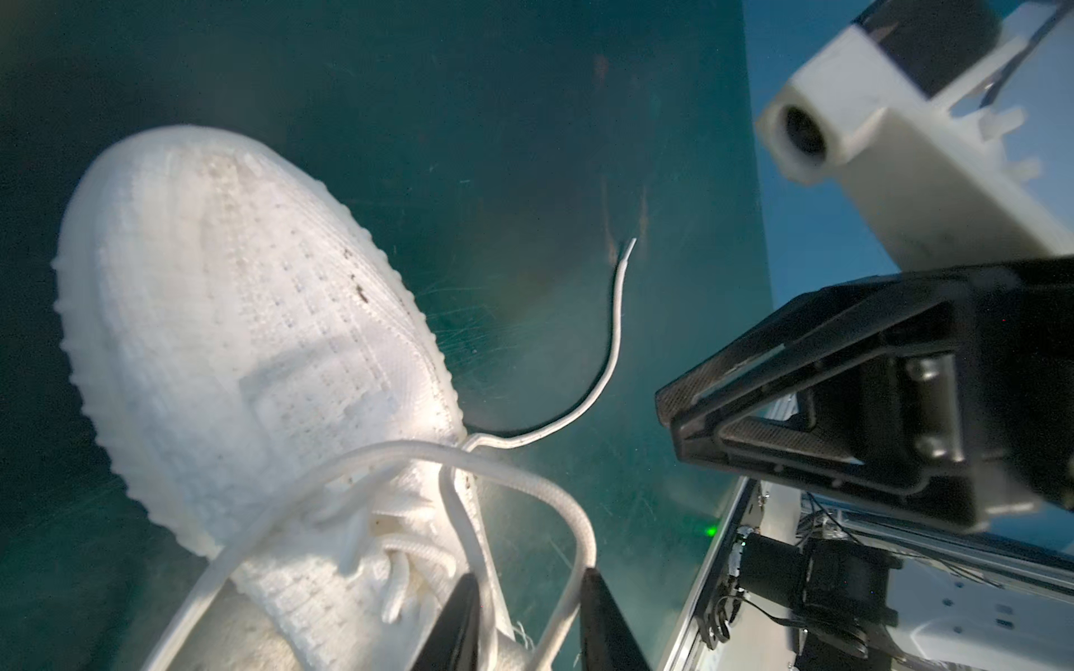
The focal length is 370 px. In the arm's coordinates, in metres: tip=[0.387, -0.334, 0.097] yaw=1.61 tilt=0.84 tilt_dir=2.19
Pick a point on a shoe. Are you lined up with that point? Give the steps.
Shoe: at (248, 343)
Where the gripper would land if it went straight down: (447, 532)
Error right in the image ≈ -0.048 m
Error up in the image ≈ 0.057 m
Image right, in the arm's axes = (cos(yaw), sin(yaw)) = (cos(1.61), sin(1.61)) = (-0.039, 0.999)
Image up, in the arm's axes = (-sin(yaw), cos(yaw)) = (-0.999, -0.039)
Move = error right × image right + error up × image up = -0.048 × (-0.039, 0.999) + 0.057 × (-0.999, -0.039) = (-0.055, -0.050) m
Target = tip + move = (0.387, -0.334) + (-0.055, -0.050) = (0.332, -0.384) m
Length of the move = √((-0.055)² + (-0.050)²) = 0.074 m
Lined up (within 0.02 m)? 0.074 ≥ 0.02, so no
